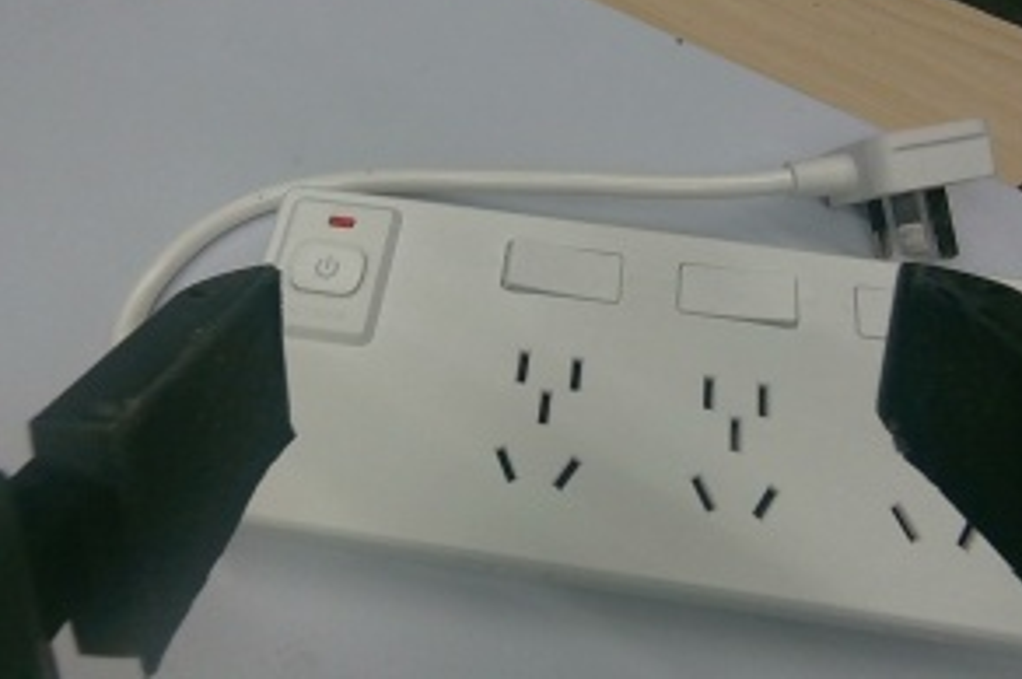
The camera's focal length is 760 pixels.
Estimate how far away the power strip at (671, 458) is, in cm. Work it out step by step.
Real size ≈ 8.6 cm
Edges: (653, 590), (703, 240)
Size in the image = √((703 - 653)² + (590 - 240)²) = 354 px
Depth = focal length × real size / size in the image = 760 × 8.6 / 354 = 18.5 cm
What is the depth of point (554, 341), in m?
0.184
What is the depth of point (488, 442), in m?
0.173
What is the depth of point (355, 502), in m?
0.168
